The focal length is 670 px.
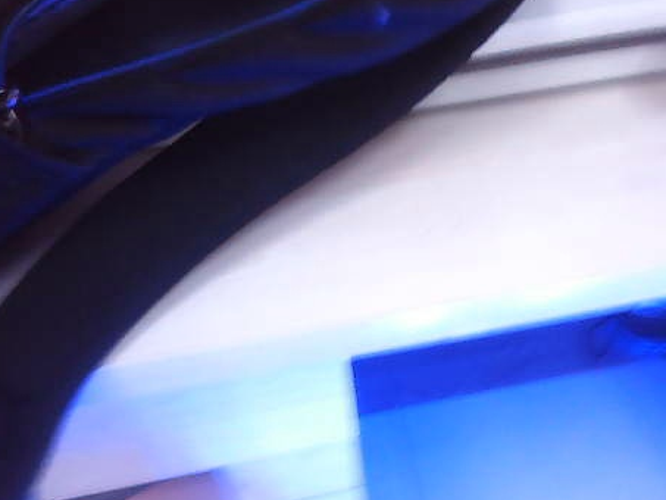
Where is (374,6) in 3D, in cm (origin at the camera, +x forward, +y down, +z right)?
(29.8, -10.6, 1.8)

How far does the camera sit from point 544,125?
0.391 m

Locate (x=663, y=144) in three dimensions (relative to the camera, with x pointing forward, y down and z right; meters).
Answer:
(0.374, -0.061, 0.190)

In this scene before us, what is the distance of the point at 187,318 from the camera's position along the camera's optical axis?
289 mm

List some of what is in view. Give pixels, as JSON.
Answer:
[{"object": "backpack", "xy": [180, 65]}]

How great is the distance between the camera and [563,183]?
1.151 feet

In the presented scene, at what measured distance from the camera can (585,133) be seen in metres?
0.384

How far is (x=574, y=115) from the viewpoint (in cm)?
39.6

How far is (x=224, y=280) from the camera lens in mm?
306

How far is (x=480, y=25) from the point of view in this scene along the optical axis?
0.343 metres

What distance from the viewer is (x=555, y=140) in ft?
1.245
